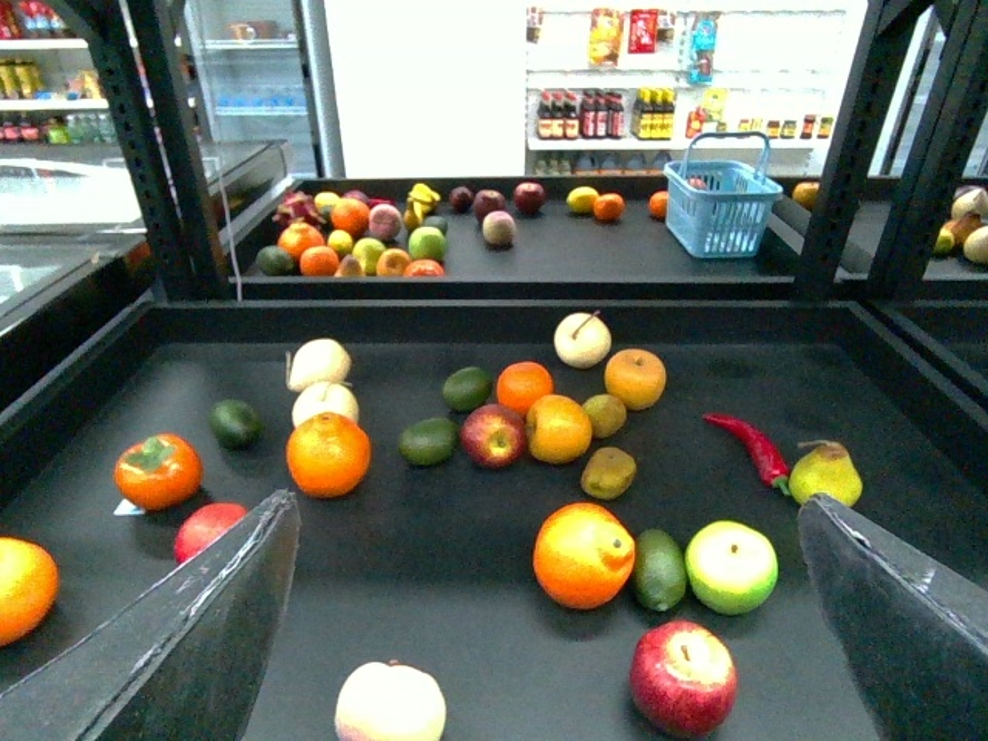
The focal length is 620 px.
Question: Estimate the camera's range to the red apple seen at (x=680, y=676). Tell me briefly.
Answer: The red apple seen at (x=680, y=676) sits about 0.466 m away.

Question: I'm about to grab the green apple seen at (x=729, y=567). How wide is it? Tell me briefly.
Answer: Looks like 0.085 m.

Question: How far into the scene is the red chilli seen at (x=763, y=448), counting from the camera? Tell me briefly.
Answer: The depth is 0.763 m.

Question: Distance, the green apple seen at (x=729, y=567) to the lemon seen at (x=582, y=201)? Tell me briefly.
Answer: approx 1.294 m

